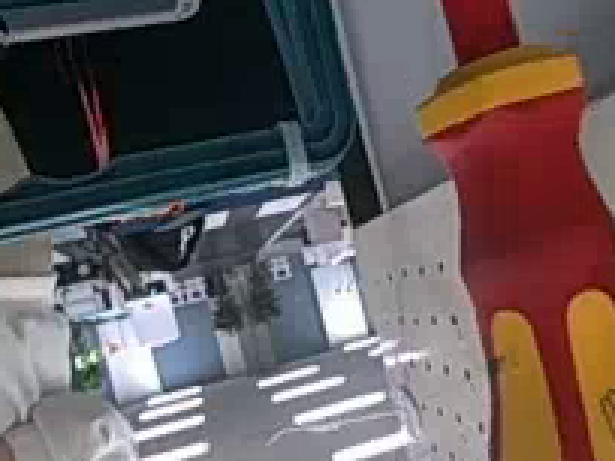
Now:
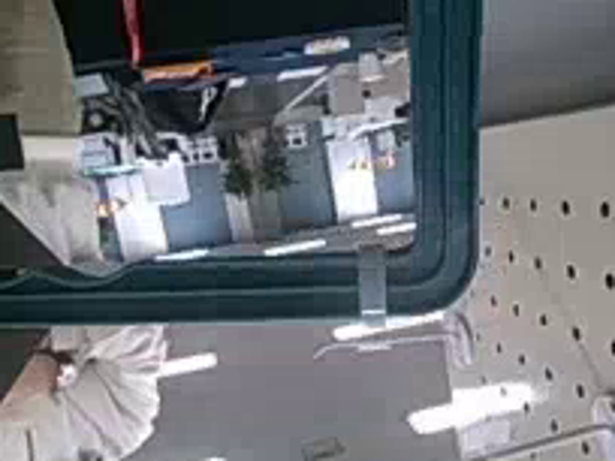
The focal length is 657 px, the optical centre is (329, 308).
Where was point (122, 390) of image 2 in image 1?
out of view
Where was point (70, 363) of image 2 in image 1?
out of view
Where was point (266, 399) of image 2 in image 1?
out of view
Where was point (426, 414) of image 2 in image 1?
out of view
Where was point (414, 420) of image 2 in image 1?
out of view
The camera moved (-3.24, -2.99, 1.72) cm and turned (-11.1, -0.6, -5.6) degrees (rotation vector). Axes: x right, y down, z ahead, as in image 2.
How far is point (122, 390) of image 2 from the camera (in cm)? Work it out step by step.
Match in image 1: out of view, so can't triangulate
Depth ≈ 97.8 cm
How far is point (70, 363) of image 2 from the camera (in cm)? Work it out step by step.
Match in image 1: out of view, so can't triangulate
Depth ≈ 92.8 cm
